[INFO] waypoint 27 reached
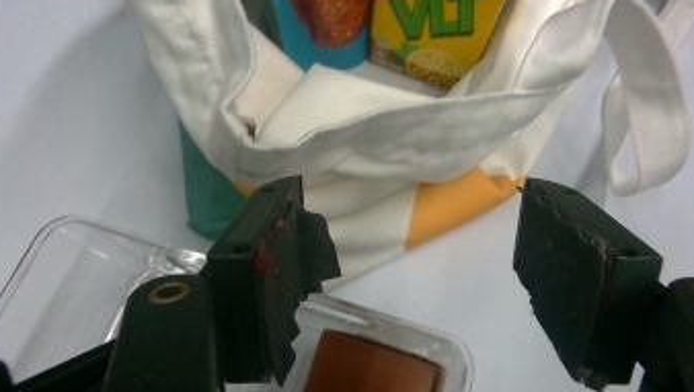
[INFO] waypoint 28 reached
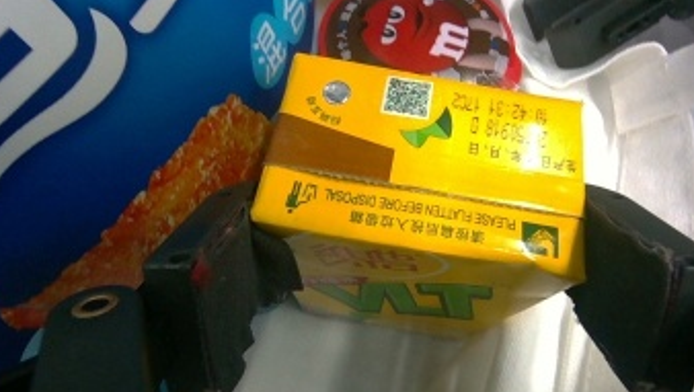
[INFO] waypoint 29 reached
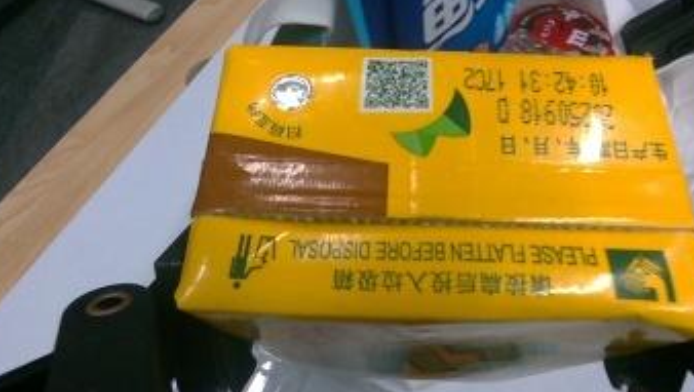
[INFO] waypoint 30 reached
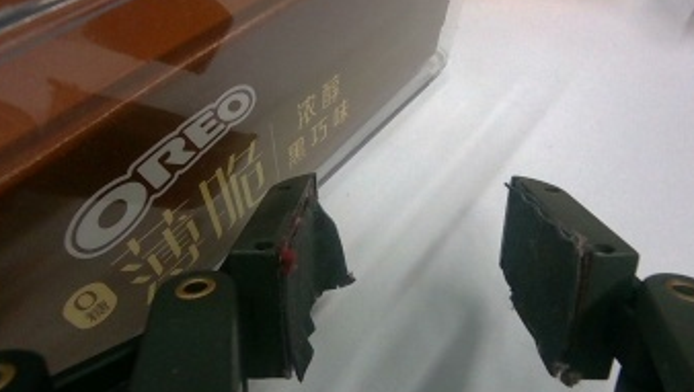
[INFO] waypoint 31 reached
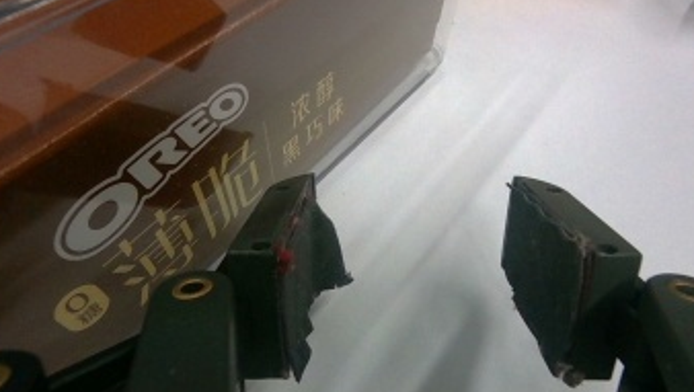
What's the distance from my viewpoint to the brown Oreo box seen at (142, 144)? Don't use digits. Seventy-five millimetres
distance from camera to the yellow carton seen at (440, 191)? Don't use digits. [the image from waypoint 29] Sixty-seven millimetres
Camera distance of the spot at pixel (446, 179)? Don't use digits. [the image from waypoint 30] One hundred thirty-nine millimetres
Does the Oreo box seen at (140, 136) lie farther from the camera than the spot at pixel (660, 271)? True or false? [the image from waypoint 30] False
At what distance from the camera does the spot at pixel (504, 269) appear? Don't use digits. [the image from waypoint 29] Sixty-two millimetres
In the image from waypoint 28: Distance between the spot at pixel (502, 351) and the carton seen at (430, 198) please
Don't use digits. Sixty-five millimetres
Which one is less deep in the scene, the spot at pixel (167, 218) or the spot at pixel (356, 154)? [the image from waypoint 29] The spot at pixel (356, 154)
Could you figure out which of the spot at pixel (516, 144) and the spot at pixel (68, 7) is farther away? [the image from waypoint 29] The spot at pixel (68, 7)
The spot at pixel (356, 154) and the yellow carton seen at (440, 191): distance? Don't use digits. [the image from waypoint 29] Fourteen millimetres
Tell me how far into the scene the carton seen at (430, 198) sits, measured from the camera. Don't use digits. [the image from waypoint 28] Eighty-one millimetres
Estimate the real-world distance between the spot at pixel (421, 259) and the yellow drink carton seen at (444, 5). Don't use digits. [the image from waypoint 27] One hundred thirty-one millimetres
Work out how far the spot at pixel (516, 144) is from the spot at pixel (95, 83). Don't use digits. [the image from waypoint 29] One thousand five hundred nine millimetres
